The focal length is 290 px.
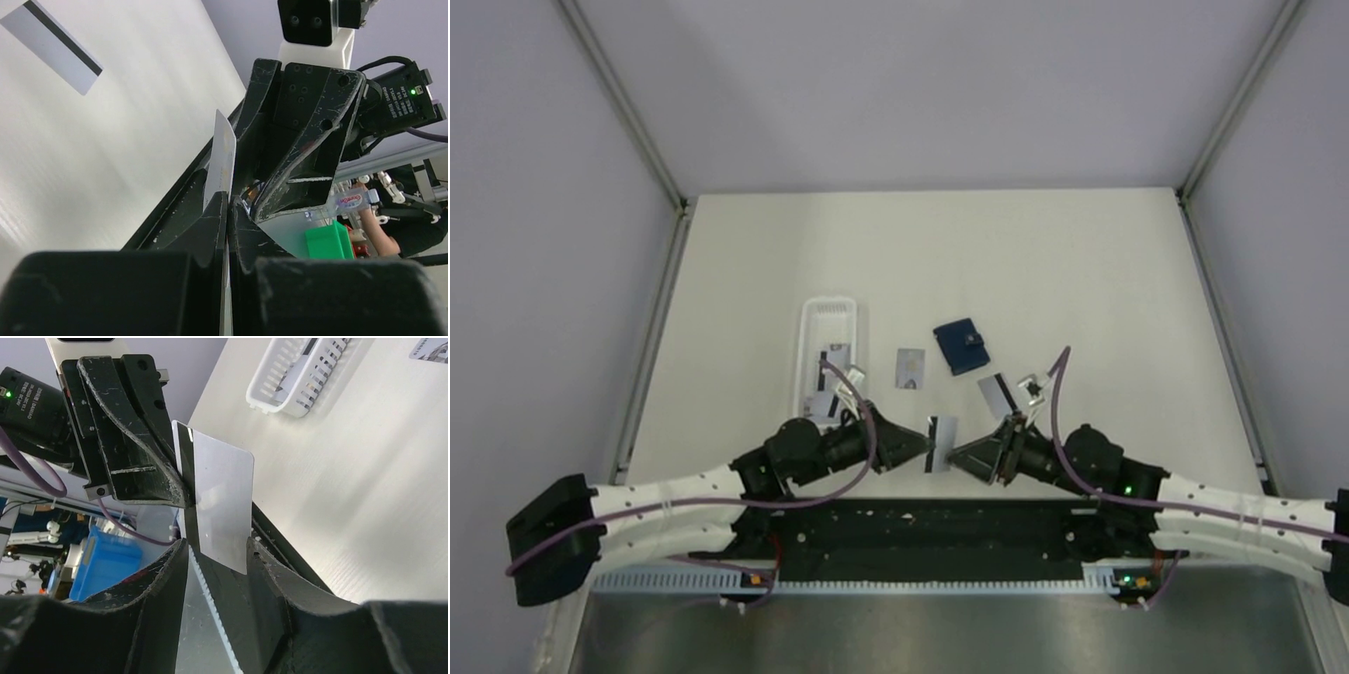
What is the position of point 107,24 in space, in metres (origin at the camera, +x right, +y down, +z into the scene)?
(-0.141, -0.174, 0.345)

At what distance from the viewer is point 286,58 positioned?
233 millimetres

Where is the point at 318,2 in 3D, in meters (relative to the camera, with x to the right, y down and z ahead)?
(0.065, -0.114, 0.195)

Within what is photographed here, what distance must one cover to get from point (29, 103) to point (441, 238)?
1386 mm

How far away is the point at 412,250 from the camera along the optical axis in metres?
1.154

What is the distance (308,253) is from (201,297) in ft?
2.262

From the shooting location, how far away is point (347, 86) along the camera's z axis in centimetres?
19.2

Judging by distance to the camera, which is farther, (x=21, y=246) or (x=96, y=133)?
(x=96, y=133)

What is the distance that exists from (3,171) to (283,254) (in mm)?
218

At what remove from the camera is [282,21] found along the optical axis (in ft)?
0.722

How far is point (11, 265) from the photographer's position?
0.195m

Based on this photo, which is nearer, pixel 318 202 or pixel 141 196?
pixel 318 202

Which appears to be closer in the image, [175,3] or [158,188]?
[158,188]

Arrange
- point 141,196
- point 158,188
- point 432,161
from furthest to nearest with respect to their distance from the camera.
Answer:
1. point 432,161
2. point 158,188
3. point 141,196

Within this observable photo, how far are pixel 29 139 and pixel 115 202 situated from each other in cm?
9.3

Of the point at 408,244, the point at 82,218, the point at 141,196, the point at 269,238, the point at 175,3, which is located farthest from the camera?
the point at 408,244

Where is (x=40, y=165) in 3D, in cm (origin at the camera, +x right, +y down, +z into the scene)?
(-14.8, -0.2, 23.0)

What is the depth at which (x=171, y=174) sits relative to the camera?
36.6 centimetres

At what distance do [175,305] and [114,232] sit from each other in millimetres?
261

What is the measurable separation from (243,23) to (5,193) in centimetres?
61.6

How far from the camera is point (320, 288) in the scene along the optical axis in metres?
0.031

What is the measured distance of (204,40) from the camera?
57.3cm

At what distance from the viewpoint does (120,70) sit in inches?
13.42
